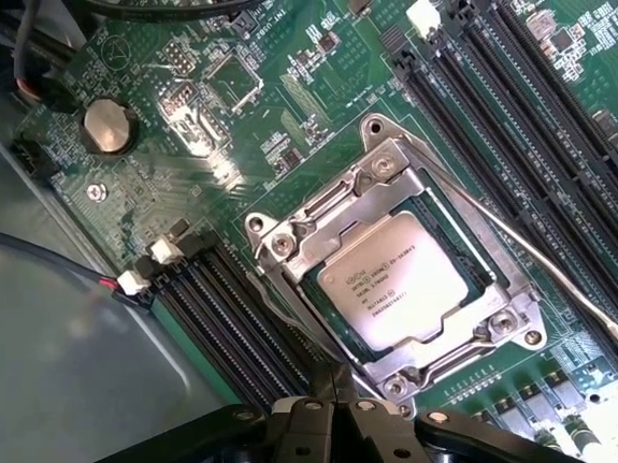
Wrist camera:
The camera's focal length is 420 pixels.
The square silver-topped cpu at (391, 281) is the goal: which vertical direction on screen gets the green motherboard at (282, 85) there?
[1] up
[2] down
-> 2
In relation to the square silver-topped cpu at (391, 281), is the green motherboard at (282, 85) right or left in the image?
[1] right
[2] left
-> 2
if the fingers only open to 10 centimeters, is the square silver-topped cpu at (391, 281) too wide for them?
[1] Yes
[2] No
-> 2
